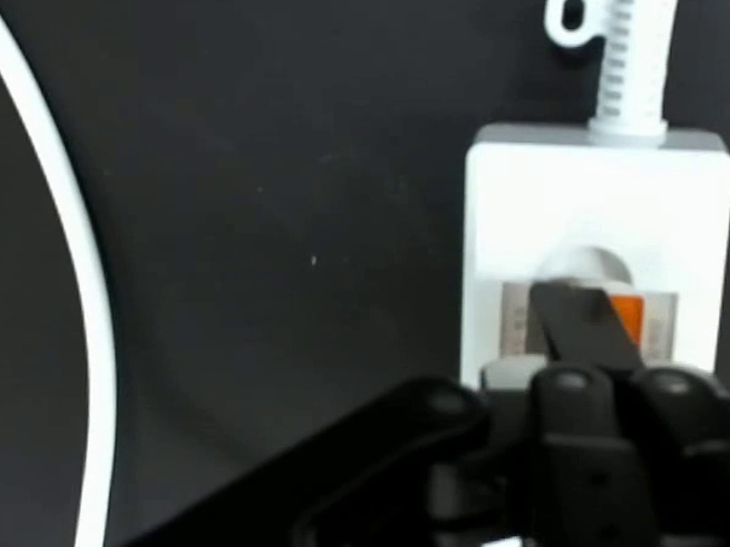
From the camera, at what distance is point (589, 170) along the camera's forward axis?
16.3 cm

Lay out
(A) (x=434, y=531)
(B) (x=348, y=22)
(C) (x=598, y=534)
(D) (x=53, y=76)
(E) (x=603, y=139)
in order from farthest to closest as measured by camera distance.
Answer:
(D) (x=53, y=76) > (B) (x=348, y=22) > (E) (x=603, y=139) > (A) (x=434, y=531) > (C) (x=598, y=534)

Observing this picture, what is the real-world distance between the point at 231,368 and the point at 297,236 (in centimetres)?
4.2

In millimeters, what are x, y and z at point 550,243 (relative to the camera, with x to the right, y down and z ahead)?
(36, -6, 168)

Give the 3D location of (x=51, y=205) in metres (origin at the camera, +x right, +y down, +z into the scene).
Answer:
(-0.081, -0.018, 0.234)

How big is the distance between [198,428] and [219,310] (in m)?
0.035

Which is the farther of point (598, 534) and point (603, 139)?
point (603, 139)

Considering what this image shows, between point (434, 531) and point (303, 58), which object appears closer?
point (434, 531)

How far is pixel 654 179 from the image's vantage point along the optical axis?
16.1 centimetres

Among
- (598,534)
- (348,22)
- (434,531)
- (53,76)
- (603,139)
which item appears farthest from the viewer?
(53,76)

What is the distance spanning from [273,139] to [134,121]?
36 millimetres

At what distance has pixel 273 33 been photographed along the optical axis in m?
0.208

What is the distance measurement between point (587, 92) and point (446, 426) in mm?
108

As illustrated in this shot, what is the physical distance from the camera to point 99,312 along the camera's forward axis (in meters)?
0.233

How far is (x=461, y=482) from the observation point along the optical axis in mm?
121

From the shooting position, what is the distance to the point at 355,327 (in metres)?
0.225

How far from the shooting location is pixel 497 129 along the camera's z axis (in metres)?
0.185

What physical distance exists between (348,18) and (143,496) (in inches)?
5.66

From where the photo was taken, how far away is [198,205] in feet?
0.739

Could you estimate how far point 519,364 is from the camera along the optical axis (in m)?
0.150

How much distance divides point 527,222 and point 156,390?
122 millimetres

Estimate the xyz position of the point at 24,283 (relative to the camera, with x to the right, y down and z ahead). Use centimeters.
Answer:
(-9.1, 0.2, 24.3)

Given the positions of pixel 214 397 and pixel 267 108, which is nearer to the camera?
pixel 267 108
